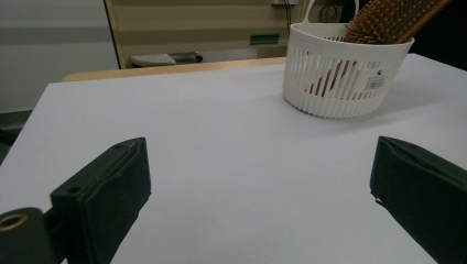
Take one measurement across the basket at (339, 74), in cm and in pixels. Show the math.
Physical size ≈ 14.2 cm
Opposite edges: (287, 47), (389, 87)
Size in the image = sqrt((389 - 287)^2 + (87 - 47)^2) = 110 px
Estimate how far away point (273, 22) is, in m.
1.53
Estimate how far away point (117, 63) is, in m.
1.30
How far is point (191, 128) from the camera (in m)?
0.29
